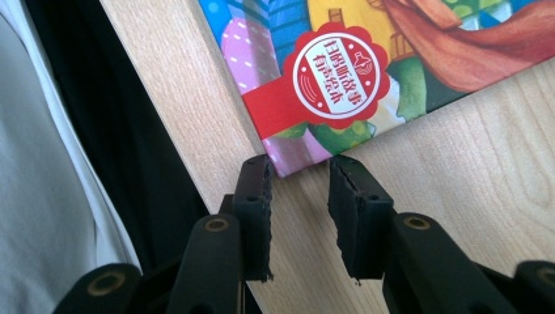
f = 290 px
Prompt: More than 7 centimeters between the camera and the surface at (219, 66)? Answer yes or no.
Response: yes

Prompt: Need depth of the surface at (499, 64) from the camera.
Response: About 10.9 centimeters.

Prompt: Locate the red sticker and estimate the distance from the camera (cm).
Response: (337, 73), 11.1 centimeters

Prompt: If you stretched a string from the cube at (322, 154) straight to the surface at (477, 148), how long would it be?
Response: I can't find the cube in this picture.

